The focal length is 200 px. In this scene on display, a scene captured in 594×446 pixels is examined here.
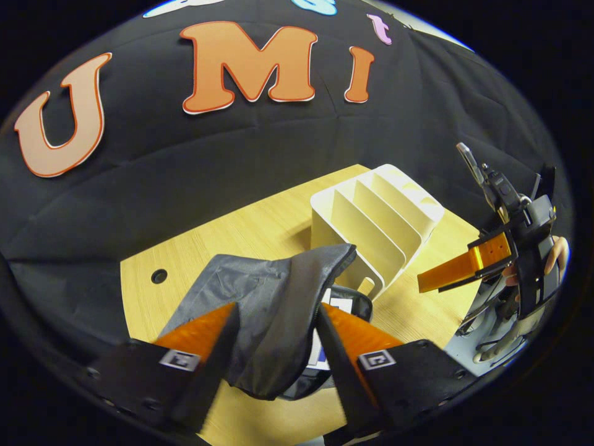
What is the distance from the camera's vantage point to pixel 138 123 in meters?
0.265

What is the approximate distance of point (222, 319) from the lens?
0.109 m

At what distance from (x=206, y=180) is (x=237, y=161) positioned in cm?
10.9

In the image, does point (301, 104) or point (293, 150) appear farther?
point (293, 150)

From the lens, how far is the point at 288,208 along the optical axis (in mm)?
685

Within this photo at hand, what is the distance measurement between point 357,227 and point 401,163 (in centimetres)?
97.5

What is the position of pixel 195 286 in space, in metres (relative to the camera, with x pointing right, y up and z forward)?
(-0.233, -0.170, 0.397)

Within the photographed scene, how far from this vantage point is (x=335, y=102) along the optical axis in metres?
0.557

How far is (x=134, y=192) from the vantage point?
374 millimetres

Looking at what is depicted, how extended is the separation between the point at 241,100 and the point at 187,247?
50.5 cm

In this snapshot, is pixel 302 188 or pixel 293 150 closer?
pixel 293 150

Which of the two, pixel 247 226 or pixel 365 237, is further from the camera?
pixel 247 226

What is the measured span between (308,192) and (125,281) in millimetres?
754

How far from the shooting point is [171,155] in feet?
1.251

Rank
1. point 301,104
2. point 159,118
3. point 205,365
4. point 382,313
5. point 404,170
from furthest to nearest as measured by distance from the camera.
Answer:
point 404,170 → point 301,104 → point 382,313 → point 159,118 → point 205,365

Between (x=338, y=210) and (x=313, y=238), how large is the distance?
98mm

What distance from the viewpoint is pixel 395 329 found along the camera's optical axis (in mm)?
352

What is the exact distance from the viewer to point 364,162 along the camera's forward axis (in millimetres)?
948

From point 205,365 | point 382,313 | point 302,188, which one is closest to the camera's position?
point 205,365

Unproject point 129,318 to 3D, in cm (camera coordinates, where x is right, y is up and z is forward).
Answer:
(-44.6, -29.9, 32.8)

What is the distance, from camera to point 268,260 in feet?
1.548

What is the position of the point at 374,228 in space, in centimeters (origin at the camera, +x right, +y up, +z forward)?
(16.9, -1.4, 40.9)

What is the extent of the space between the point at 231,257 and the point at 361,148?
30.94 inches
